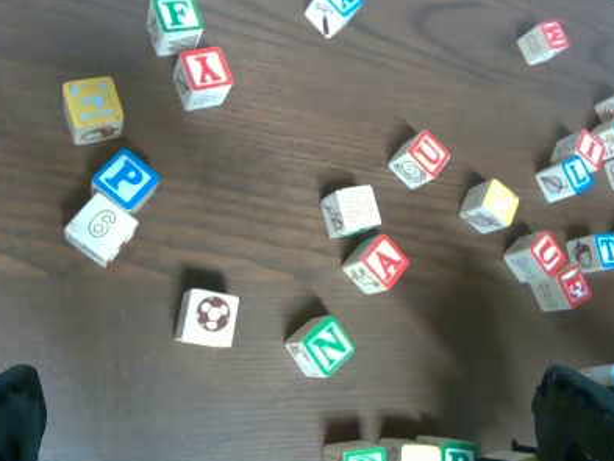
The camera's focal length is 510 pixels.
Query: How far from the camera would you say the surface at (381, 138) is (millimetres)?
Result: 425mm.
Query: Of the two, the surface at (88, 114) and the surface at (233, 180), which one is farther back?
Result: The more distant is the surface at (233, 180).
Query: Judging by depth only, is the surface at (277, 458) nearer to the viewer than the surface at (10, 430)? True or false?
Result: false
